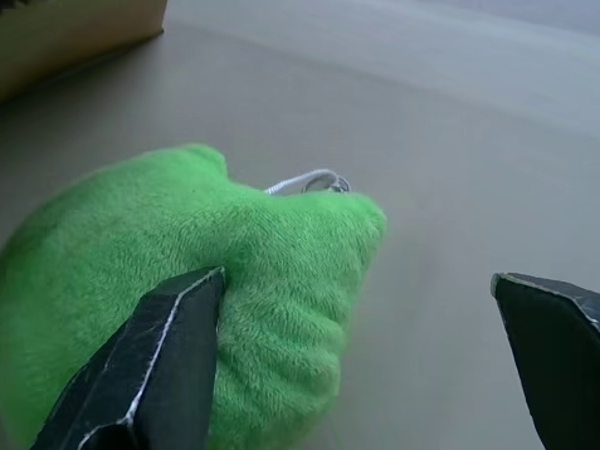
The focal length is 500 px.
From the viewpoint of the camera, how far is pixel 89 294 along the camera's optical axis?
108 millimetres

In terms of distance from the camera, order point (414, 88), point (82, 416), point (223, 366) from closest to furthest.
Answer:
point (82, 416) → point (223, 366) → point (414, 88)

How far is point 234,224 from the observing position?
0.372ft

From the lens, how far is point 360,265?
0.119 metres

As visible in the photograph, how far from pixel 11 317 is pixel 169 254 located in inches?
1.48

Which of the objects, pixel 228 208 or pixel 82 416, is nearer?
pixel 82 416

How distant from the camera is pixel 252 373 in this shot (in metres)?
0.098

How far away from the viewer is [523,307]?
90 millimetres

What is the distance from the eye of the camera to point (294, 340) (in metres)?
0.104

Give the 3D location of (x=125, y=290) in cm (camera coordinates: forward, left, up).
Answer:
(10.7, 3.7, -1.4)

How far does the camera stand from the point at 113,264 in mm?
111

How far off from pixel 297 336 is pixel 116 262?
43 mm

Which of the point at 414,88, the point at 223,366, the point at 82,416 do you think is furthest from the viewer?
the point at 414,88

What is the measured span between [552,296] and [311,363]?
49 millimetres

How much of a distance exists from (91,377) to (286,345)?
45mm

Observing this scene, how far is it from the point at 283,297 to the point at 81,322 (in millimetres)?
42

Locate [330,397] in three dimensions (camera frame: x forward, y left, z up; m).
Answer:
(0.108, -0.007, -0.038)

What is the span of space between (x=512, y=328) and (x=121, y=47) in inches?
8.01

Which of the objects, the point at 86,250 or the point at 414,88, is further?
the point at 414,88

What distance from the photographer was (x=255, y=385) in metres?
0.098

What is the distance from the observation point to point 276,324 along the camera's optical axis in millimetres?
103

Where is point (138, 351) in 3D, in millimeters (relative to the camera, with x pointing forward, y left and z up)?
(68, 22, -17)
